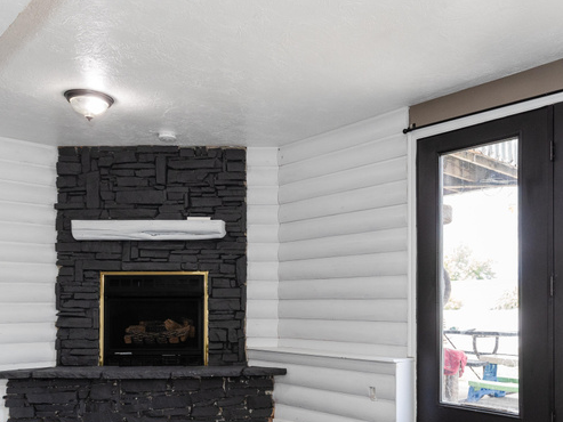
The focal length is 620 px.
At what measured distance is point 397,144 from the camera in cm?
460

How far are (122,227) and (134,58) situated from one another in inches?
86.0

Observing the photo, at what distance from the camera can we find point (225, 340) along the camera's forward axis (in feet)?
18.2

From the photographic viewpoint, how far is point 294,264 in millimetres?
5467

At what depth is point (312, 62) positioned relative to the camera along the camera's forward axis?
3743mm

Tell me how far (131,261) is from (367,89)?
9.03 feet

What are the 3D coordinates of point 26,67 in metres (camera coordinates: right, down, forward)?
(-1.49, -0.84, 3.90)

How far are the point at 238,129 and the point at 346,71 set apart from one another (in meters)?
1.56

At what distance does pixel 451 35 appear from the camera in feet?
10.8

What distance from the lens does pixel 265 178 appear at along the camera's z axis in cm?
574

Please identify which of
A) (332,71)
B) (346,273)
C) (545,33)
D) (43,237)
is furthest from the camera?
(43,237)

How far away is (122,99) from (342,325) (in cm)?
237

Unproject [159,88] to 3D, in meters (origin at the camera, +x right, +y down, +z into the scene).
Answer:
(-0.79, -0.81, 4.28)

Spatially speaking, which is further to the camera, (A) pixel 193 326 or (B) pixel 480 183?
(A) pixel 193 326

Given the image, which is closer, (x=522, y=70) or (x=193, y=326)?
(x=522, y=70)

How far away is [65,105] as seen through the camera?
467 centimetres

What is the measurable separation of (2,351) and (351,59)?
3.93 meters

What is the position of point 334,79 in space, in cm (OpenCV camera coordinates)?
(35, -85, 403)

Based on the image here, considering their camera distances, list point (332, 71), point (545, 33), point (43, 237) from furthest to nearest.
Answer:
point (43, 237), point (332, 71), point (545, 33)

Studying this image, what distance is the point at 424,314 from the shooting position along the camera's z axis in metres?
4.29

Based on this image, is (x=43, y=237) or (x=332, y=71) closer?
(x=332, y=71)

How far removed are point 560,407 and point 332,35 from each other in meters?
2.44

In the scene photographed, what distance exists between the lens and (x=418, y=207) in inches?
174
